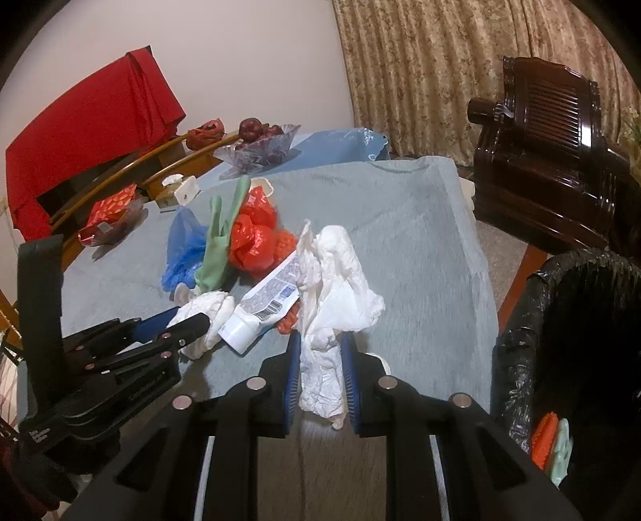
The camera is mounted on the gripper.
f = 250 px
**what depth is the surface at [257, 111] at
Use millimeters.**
around 1574 mm

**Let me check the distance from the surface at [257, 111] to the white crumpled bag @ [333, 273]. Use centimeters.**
around 197.6 cm

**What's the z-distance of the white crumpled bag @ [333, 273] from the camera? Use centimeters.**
around 13.7 cm

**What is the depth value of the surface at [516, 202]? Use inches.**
around 32.3 in

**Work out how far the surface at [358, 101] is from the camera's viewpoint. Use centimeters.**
around 201.3 cm

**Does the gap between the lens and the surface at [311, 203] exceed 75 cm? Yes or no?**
no

